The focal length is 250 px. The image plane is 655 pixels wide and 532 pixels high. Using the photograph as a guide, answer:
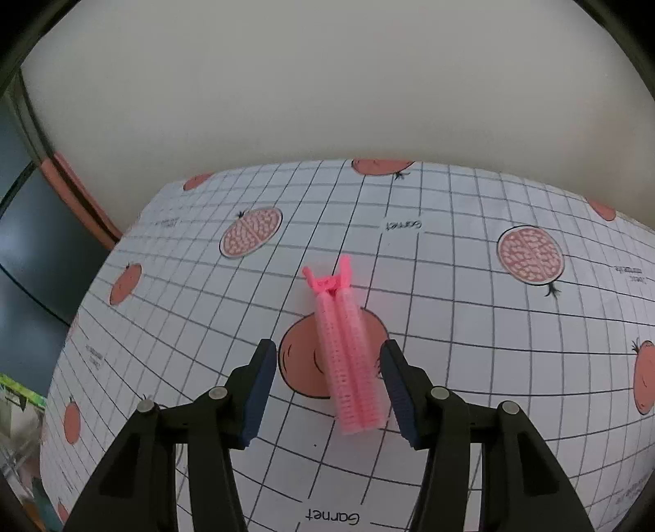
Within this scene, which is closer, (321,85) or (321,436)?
(321,436)

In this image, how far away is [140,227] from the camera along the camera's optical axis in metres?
0.321

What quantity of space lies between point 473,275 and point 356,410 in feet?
0.385

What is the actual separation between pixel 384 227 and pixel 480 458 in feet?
0.582

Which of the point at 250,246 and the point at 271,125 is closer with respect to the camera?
the point at 250,246

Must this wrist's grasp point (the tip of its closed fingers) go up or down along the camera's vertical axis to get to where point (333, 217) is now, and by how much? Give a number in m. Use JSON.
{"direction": "up", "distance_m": 0.090}

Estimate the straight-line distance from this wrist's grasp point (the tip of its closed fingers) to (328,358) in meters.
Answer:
0.010

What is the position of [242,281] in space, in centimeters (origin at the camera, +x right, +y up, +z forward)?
(-6.8, 0.0, 19.8)

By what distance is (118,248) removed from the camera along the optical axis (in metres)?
0.309

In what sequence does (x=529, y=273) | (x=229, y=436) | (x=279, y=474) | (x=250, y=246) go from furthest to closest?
(x=250, y=246)
(x=529, y=273)
(x=279, y=474)
(x=229, y=436)

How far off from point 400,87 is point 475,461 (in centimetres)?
36.2

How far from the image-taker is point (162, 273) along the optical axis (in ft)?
0.768

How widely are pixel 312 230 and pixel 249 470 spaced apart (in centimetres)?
18.8

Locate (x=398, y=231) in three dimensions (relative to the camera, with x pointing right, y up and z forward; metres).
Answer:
(0.056, 0.039, 0.190)

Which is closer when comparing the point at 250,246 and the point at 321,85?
the point at 250,246

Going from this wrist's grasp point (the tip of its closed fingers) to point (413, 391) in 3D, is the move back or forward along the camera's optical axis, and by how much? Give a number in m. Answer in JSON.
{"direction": "back", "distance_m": 0.052}

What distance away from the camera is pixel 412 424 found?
0.069m

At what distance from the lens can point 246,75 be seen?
10.14 inches

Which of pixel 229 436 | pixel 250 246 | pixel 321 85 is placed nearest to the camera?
pixel 229 436

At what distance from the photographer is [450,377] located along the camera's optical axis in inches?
4.85

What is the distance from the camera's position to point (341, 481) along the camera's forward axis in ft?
0.343

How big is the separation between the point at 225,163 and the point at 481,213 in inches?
16.49

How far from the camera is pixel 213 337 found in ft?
0.572

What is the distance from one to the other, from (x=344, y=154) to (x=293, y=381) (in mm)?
312

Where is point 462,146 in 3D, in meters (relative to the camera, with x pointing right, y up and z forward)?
(0.177, 0.175, 0.259)

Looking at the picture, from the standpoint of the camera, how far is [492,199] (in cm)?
18.8

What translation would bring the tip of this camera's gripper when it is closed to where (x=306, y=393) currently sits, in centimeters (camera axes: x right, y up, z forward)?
(-1.1, -3.1, 0.8)
